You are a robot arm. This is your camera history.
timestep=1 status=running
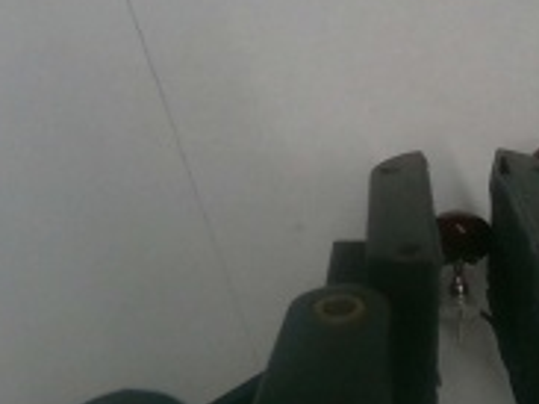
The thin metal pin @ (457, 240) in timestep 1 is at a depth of 9.2 centimeters.
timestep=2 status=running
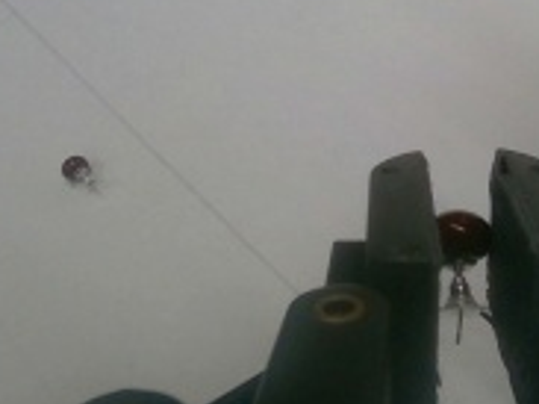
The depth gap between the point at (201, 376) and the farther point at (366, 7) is 4.9 centimeters.
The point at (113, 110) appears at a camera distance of 31.8 centimeters.
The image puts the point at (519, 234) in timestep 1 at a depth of 7.6 centimeters.
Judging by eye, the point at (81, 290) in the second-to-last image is 12.9 centimeters from the camera.
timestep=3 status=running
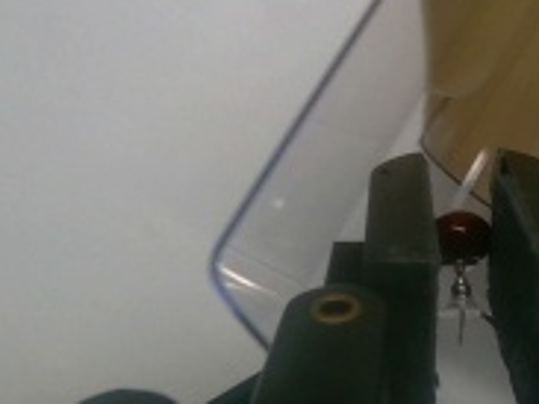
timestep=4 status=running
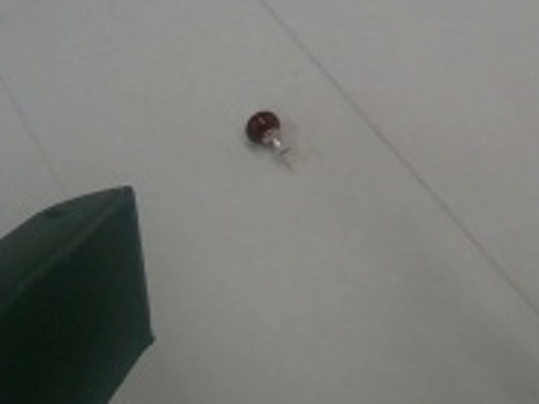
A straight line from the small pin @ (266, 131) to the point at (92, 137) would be 6.2 centimeters long.
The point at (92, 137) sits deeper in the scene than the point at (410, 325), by 5.2 centimeters.
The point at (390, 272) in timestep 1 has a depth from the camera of 7.5 centimeters.
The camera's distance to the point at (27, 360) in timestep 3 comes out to 27.9 centimeters.
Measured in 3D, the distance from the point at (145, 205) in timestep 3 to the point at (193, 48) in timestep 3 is 8.4 centimeters.
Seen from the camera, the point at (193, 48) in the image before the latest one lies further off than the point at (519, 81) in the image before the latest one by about 6.7 centimeters.
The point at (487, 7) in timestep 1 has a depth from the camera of 12.4 centimeters.
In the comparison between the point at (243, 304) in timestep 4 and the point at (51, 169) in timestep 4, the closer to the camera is the point at (243, 304) in timestep 4.
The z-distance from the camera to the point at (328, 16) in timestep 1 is 13.1 centimeters.
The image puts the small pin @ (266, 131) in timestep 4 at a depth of 20.3 centimeters.
